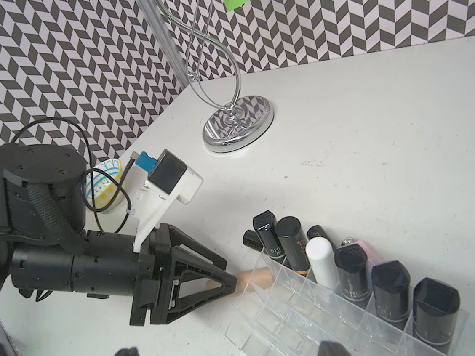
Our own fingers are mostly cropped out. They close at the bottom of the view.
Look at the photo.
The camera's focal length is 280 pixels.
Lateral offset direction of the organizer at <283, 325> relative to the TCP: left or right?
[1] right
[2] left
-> [1] right
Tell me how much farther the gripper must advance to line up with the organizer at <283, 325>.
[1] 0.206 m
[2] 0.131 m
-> [2] 0.131 m
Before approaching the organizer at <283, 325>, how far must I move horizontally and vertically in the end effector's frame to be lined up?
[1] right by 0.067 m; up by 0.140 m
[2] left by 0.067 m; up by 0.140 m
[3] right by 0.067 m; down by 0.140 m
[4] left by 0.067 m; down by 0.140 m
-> [3] right by 0.067 m; down by 0.140 m
